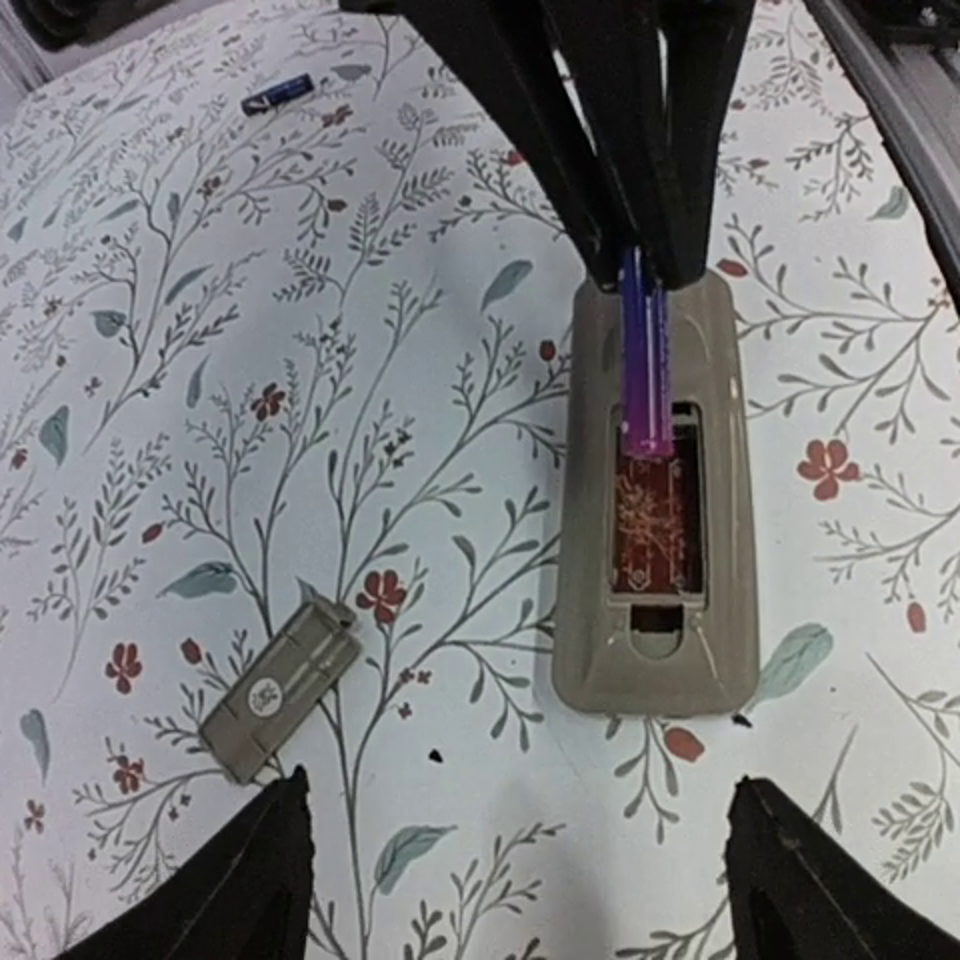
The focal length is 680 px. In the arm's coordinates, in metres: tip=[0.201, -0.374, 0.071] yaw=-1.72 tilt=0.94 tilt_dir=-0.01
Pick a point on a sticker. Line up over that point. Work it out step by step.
Sticker: pixel (265, 695)
Going straight down, the gripper lands at: (571, 809)
Offset right in the image: about -0.086 m
Offset up in the image: about 0.029 m
Image right, in the arm's axes = (cos(yaw), sin(yaw)) = (cos(-1.72), sin(-1.72)) = (-0.149, -0.989)
Image up, in the arm's axes = (-sin(yaw), cos(yaw)) = (0.989, -0.149)
Move = offset right * image right + offset up * image up = -0.086 * (-0.149, -0.989) + 0.029 * (0.989, -0.149) = (0.041, 0.081) m
Target = tip + move = (0.201, -0.374) + (0.041, 0.081) = (0.242, -0.293) m
Distance to move = sqrt(0.041^2 + 0.081^2) = 0.091 m
Lined up already (within 0.02 m)? 0.091 >= 0.02, so no
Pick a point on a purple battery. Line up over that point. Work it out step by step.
Purple battery: pixel (647, 365)
Going straight down, the gripper lands at: (571, 809)
Offset right in the image: about 0.024 m
Offset up in the image: about 0.081 m
Image right, in the arm's axes = (cos(yaw), sin(yaw)) = (cos(-1.72), sin(-1.72)) = (-0.149, -0.989)
Image up, in the arm's axes = (-sin(yaw), cos(yaw)) = (0.989, -0.149)
Move = offset right * image right + offset up * image up = 0.024 * (-0.149, -0.989) + 0.081 * (0.989, -0.149) = (0.077, -0.036) m
Target = tip + move = (0.201, -0.374) + (0.077, -0.036) = (0.278, -0.410) m
Distance to move = sqrt(0.077^2 + (-0.036)^2) = 0.085 m
Lined up already (within 0.02 m)? 0.085 >= 0.02, so no
